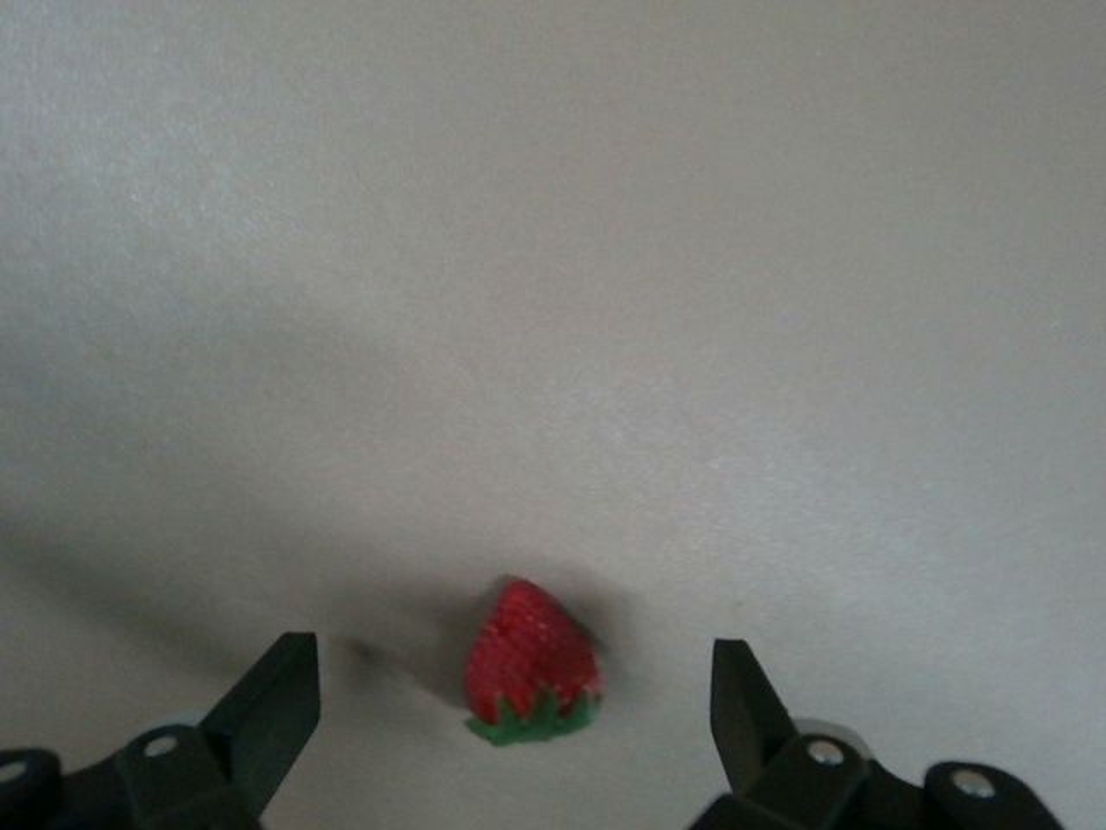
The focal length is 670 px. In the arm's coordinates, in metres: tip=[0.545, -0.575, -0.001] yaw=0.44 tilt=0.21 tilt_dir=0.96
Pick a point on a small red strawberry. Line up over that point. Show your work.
Small red strawberry: at (531, 675)
Going straight down, the gripper lands at: (516, 675)
Gap right in the image: about 0.001 m
Gap up in the image: about 0.006 m
Image right, in the arm's axes = (cos(yaw), sin(yaw)) = (cos(0.44), sin(0.44)) = (0.905, 0.426)
Image up, in the arm's axes = (-sin(yaw), cos(yaw)) = (-0.426, 0.905)
Move = gap right * image right + gap up * image up = 0.001 * (0.905, 0.426) + 0.006 * (-0.426, 0.905) = (-0.002, 0.006) m
Target = tip + move = (0.545, -0.575) + (-0.002, 0.006) = (0.543, -0.569) m
Length of the move = sqrt((-0.002)^2 + 0.006^2) = 0.006 m
Lined up already (within 0.02 m)? 0.006 < 0.02, so yes
